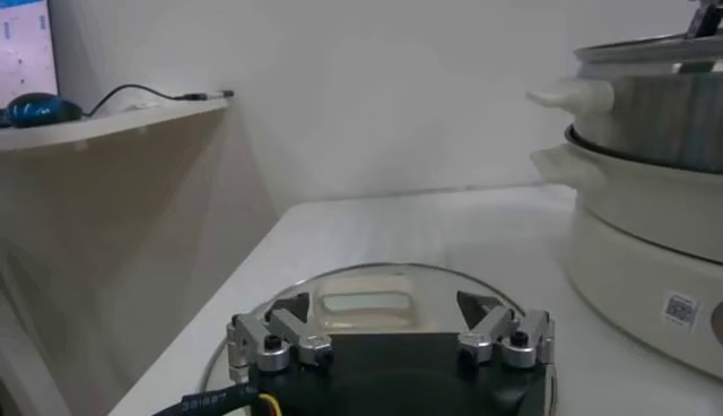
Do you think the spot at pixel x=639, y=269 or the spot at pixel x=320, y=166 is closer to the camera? The spot at pixel x=639, y=269, it seems.
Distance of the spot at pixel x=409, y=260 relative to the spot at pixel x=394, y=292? Close to 0.178 metres.
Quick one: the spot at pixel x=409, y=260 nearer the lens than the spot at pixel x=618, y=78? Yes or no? no
